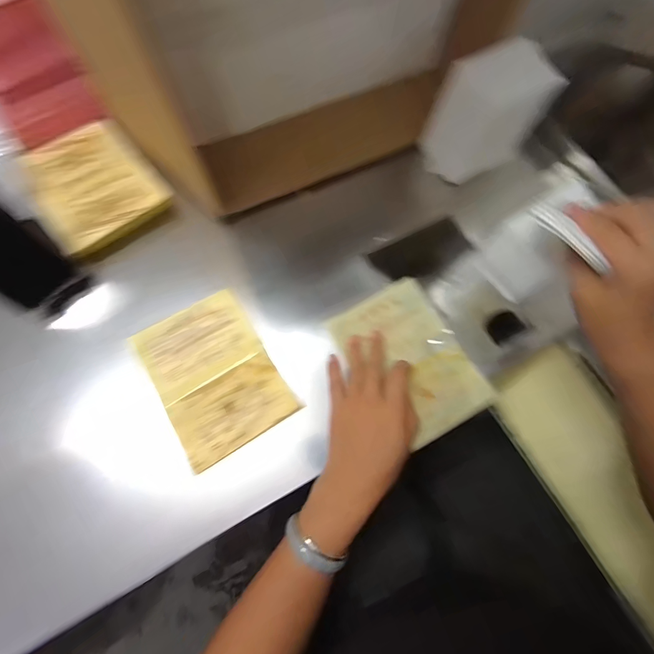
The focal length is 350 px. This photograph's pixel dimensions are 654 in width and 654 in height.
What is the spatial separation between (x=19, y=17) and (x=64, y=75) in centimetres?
5.5

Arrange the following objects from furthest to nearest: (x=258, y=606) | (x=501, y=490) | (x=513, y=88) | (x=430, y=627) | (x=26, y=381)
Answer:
1. (x=26, y=381)
2. (x=501, y=490)
3. (x=513, y=88)
4. (x=430, y=627)
5. (x=258, y=606)

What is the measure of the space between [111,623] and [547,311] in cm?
125.7

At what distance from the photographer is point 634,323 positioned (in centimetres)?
27.3

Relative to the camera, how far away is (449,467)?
0.51 m

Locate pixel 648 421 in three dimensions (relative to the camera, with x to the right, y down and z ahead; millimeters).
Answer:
(269, 79, 291)

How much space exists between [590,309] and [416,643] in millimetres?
361

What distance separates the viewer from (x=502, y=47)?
386 mm

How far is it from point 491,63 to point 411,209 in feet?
0.78

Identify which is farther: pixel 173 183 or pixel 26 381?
pixel 26 381

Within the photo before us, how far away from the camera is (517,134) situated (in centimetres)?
42.7

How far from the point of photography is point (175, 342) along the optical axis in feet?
1.21

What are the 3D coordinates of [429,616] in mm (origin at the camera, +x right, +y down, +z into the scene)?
(106, 302, 362)

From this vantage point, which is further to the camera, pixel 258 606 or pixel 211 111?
pixel 211 111

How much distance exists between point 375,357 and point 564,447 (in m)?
0.28

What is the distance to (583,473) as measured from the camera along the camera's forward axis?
427 mm

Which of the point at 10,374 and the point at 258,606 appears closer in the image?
the point at 258,606

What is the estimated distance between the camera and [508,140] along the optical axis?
0.43m

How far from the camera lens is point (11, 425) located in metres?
0.53

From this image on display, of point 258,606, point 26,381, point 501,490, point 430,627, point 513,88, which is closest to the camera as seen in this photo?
point 258,606

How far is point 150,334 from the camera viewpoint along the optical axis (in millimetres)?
363

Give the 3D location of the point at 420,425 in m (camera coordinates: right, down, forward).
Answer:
(0.095, 0.100, 0.353)

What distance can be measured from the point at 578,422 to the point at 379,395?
28.2 cm
